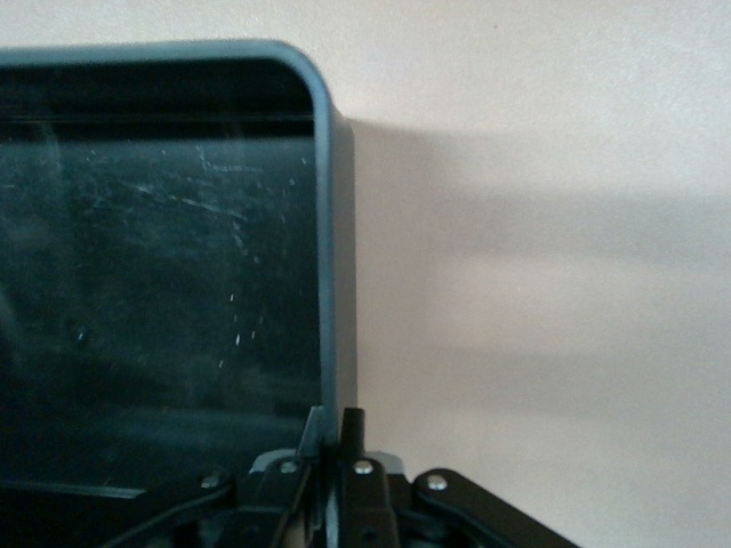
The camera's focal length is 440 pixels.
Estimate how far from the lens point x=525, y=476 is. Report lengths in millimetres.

245

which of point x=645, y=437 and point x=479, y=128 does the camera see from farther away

point x=645, y=437

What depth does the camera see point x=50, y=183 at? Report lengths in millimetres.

224

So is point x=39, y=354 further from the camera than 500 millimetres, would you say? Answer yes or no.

No

